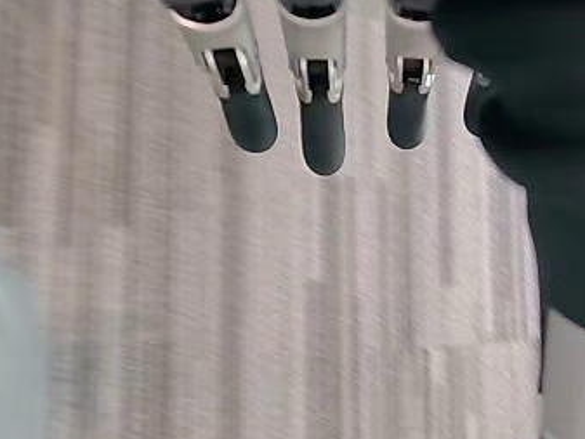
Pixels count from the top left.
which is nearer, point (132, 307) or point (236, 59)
Point (236, 59).
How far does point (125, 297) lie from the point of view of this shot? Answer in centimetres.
59.3 cm.
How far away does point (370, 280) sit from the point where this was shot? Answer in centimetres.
72.7 cm.
